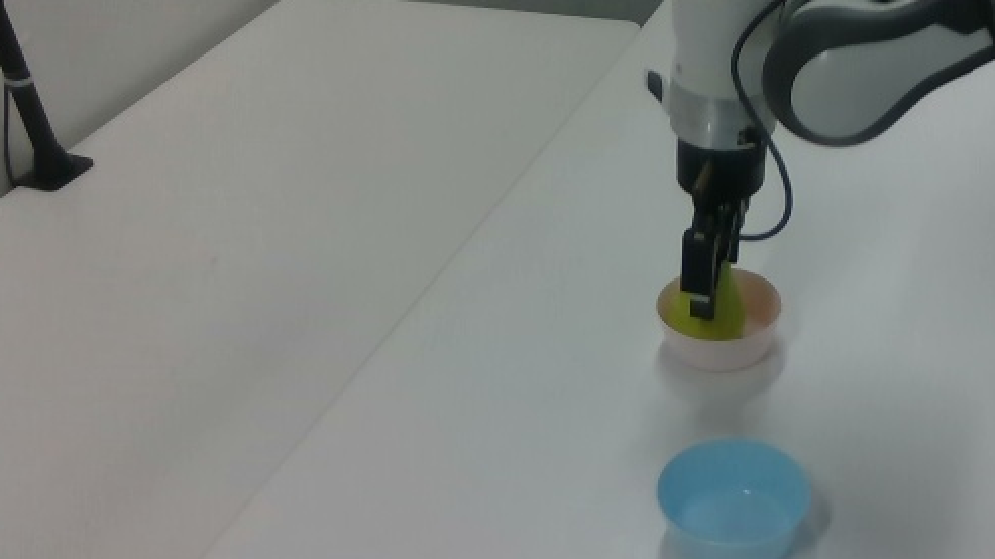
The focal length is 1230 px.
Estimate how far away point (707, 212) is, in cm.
101.8
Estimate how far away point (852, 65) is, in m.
0.817
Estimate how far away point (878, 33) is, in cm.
81.2
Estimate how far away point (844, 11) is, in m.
0.832
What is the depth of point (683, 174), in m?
1.015
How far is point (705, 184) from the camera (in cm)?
100.3
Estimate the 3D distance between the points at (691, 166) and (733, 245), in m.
0.147
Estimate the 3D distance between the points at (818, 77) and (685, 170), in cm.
20.6
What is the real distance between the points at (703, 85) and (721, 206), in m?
0.115
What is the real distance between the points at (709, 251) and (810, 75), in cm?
21.6
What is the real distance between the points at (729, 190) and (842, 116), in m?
0.182
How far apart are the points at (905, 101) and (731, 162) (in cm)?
18.3
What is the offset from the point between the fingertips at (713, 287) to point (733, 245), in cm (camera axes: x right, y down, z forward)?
2.0, -3.9, 1.4
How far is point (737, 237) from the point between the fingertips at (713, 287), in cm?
5.2
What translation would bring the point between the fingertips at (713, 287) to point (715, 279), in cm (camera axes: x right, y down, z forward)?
-0.4, -0.6, -7.0
